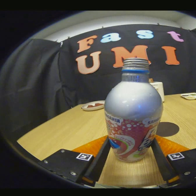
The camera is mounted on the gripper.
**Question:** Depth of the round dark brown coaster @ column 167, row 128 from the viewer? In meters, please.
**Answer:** 0.178 meters

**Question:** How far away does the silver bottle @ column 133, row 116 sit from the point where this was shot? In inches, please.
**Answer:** 3.1 inches

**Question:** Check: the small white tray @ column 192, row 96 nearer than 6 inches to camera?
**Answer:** no

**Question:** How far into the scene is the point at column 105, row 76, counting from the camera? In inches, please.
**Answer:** 30.9 inches

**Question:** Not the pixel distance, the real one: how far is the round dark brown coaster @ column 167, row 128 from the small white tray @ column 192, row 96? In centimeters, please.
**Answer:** 40.0 centimeters

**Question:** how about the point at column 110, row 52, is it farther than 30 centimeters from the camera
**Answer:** yes

